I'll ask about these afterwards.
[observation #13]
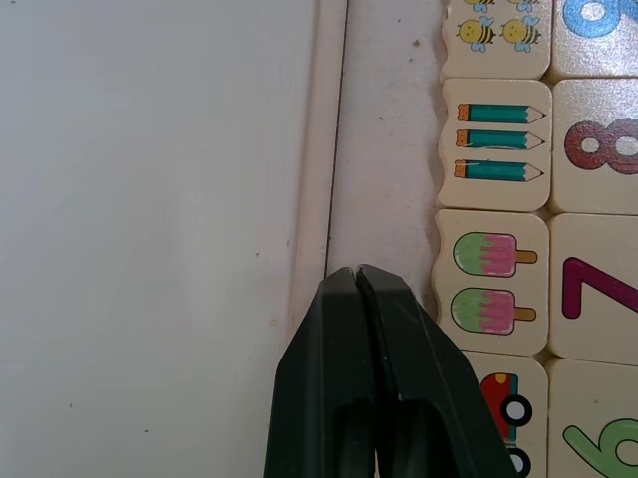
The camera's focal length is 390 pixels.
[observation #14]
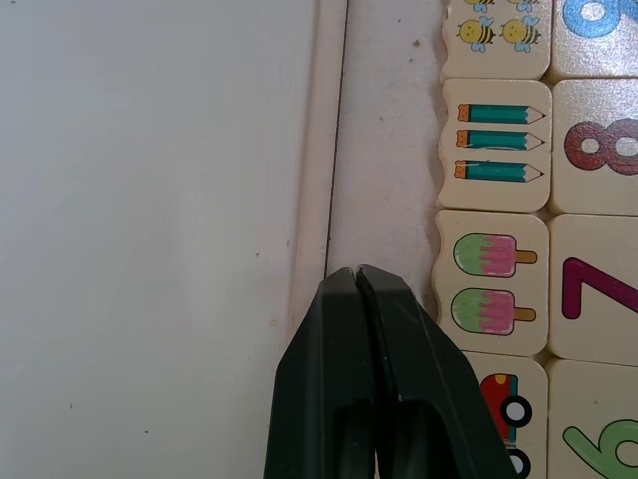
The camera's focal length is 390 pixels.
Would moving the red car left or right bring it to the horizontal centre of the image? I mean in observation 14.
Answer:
left
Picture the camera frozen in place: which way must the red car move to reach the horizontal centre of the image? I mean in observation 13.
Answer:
left
